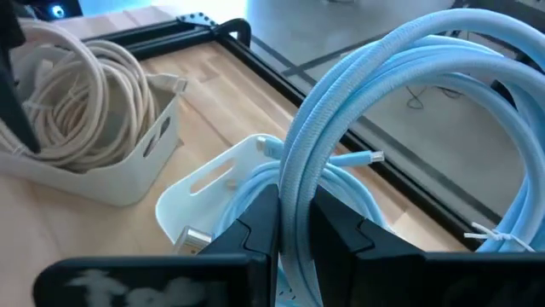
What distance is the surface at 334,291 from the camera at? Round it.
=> 0.08 metres.
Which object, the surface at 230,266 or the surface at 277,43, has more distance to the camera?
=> The surface at 277,43.
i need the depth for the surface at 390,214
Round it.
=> 0.35 metres.
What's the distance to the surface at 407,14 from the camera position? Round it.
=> 3.06 metres.
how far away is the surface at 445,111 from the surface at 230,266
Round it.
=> 2.41 metres.
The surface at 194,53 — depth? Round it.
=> 0.51 metres.
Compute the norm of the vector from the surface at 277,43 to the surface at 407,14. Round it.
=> 1.76 metres.
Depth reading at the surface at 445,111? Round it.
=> 2.04 metres.
